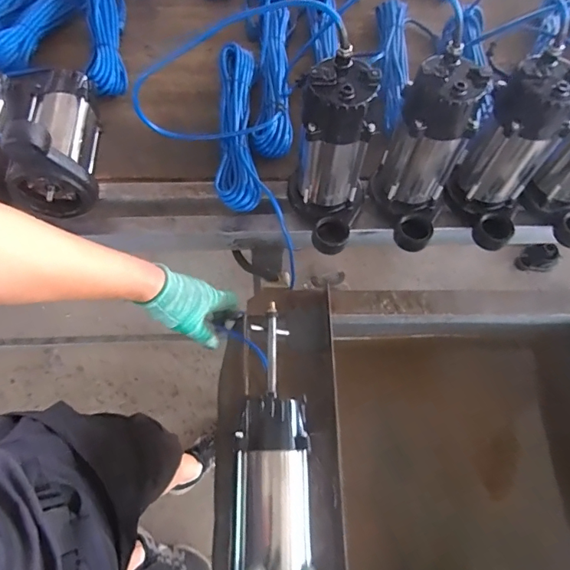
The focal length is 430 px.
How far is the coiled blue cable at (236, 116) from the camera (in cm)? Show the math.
Edges: (230, 42), (239, 212)
Real size ≈ 29.7 cm
Size in the image = √((239 − 230)² + (212 − 42)²) = 170 px
Depth = focal length × real size ÷ size in the image = 430 × 29.7 ÷ 170 = 75.1 cm
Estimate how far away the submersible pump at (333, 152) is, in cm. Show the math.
Edges: (344, 49), (321, 253)
Real size ≈ 28.6 cm
Size in the image = √((344 − 321)² + (253 − 49)²) = 205 px
Depth = focal length × real size ÷ size in the image = 430 × 28.6 ÷ 205 = 60.0 cm
